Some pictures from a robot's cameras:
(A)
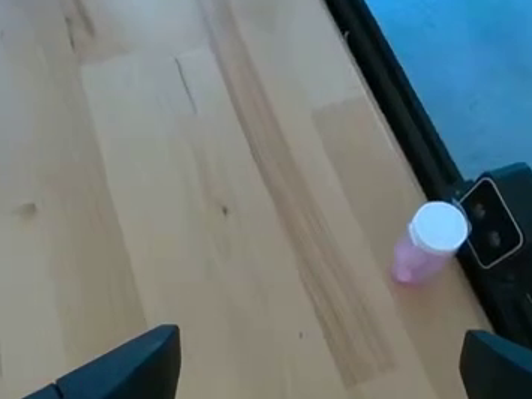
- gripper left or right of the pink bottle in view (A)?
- Left.
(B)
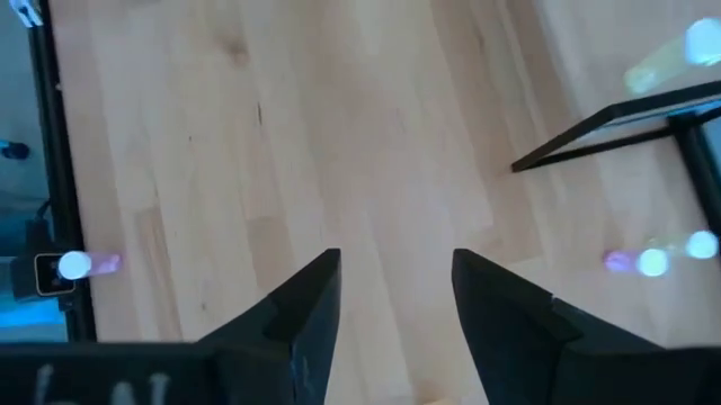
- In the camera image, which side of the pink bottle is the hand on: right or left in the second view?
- Right.
